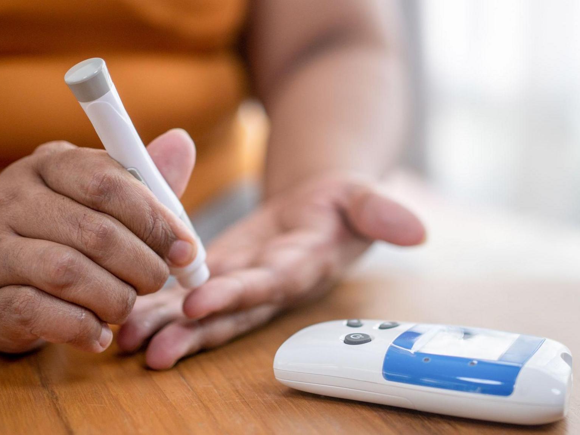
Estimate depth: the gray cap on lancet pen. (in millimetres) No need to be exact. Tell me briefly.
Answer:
I'd say 310 mm.
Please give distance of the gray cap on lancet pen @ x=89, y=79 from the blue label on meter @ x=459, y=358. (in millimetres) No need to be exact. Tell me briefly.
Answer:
They're about 171 mm apart.
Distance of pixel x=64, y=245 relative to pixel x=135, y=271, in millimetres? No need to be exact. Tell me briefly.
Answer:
29 mm
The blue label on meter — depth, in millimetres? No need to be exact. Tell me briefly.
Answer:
Close to 302 mm.
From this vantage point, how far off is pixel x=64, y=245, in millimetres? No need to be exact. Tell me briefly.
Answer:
Approximately 329 mm.
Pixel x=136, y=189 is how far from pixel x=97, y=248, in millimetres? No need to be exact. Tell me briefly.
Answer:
About 28 mm.
